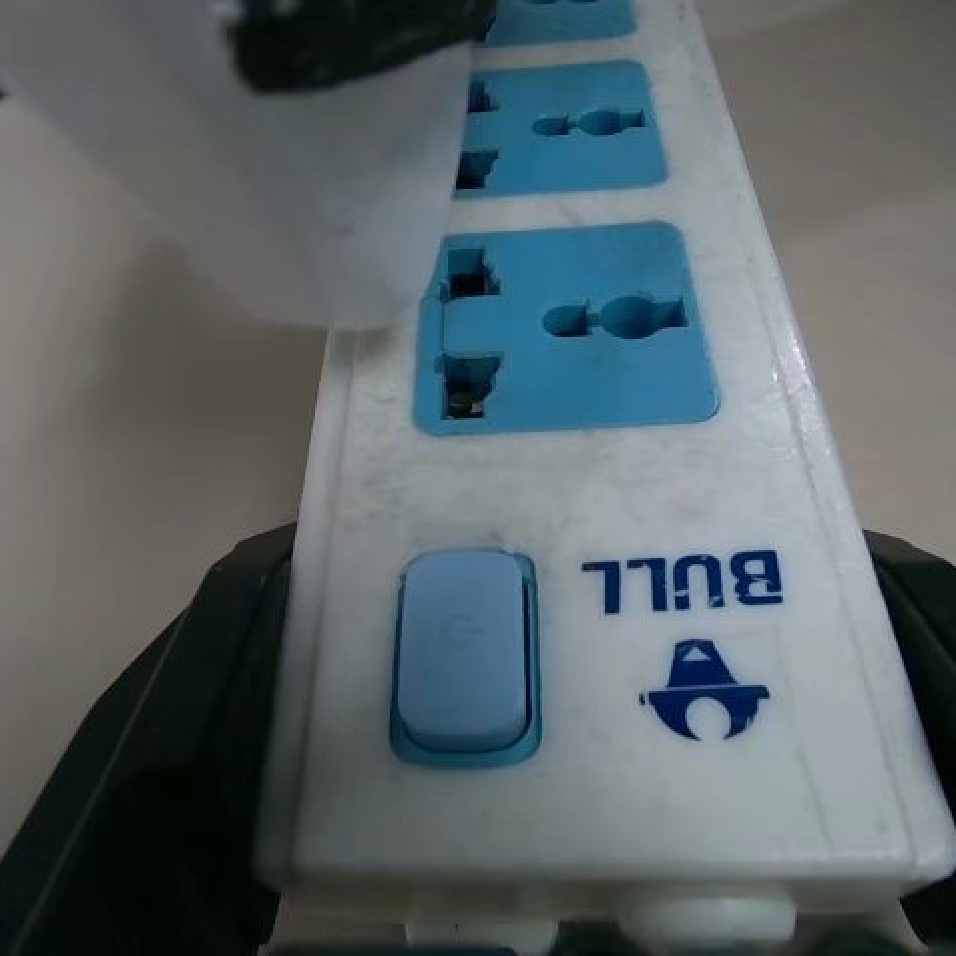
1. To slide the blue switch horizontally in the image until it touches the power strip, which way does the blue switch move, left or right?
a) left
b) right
b) right
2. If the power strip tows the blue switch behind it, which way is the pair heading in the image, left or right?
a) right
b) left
a) right
